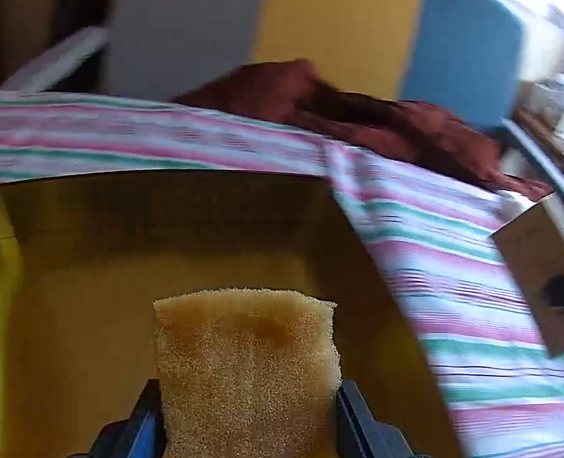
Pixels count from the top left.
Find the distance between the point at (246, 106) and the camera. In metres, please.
approximately 0.574 m
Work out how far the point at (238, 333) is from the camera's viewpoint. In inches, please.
approximately 4.3 in
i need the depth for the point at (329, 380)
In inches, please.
approximately 4.3 in
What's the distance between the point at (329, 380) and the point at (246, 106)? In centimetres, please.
approximately 52.2 cm
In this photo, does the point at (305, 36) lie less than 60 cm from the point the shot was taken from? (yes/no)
no
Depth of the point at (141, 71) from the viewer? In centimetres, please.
approximately 90.2 cm
